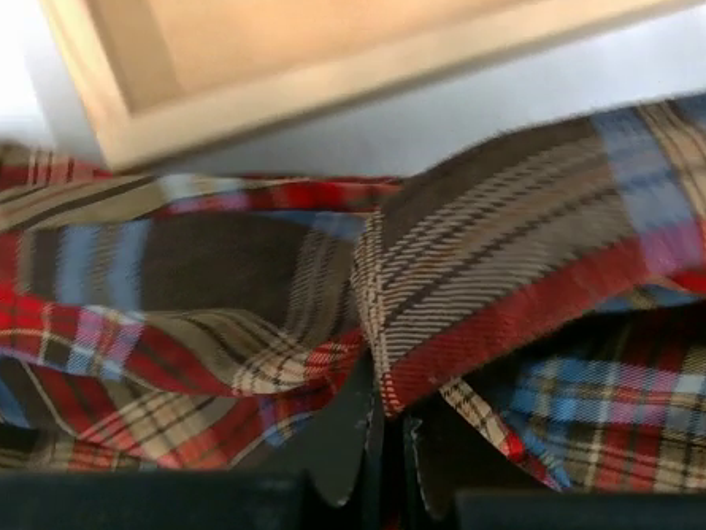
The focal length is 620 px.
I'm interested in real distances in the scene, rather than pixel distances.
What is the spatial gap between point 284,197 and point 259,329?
5.7cm

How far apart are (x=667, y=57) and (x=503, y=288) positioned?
321mm

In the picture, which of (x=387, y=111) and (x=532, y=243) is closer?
(x=532, y=243)

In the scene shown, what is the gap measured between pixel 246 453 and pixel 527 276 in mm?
176

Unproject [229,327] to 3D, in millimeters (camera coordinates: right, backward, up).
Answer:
(-40, -203, -20)

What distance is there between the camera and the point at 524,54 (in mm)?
311

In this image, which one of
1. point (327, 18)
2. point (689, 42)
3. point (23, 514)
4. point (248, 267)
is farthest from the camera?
point (689, 42)

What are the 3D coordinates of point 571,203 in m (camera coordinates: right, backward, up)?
(0.035, -0.098, 0.010)

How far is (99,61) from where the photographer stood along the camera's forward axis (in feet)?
0.76

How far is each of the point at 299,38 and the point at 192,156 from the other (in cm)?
7.8

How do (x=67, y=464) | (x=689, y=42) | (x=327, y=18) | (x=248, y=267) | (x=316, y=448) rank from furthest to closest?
(x=689, y=42) → (x=327, y=18) → (x=67, y=464) → (x=248, y=267) → (x=316, y=448)

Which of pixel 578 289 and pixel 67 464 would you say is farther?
pixel 67 464

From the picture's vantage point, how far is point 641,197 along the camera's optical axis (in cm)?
9.4

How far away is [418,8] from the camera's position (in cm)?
30.9

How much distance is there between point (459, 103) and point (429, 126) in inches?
0.81

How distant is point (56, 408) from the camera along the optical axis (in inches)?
9.61

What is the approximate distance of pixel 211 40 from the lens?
0.939ft

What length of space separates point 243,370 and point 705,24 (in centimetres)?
33.8

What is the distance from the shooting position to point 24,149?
25.5cm

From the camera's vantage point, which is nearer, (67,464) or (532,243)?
(532,243)

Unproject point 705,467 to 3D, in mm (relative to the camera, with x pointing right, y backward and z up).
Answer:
(104, -174, -60)

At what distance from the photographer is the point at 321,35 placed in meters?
0.30

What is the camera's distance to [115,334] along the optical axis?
21.1cm
